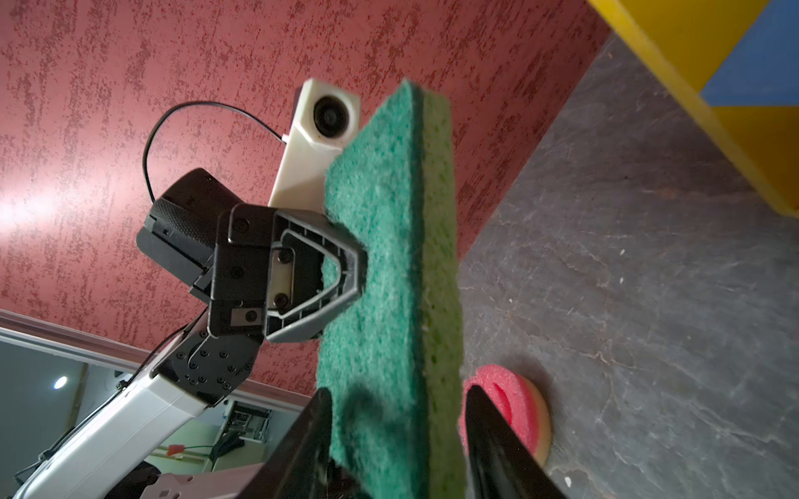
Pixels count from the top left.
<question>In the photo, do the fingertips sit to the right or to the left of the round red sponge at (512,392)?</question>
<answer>left</answer>
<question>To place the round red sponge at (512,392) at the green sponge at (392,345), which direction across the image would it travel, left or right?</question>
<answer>left</answer>
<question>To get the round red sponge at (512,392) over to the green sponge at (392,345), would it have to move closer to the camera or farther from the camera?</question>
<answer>closer</answer>
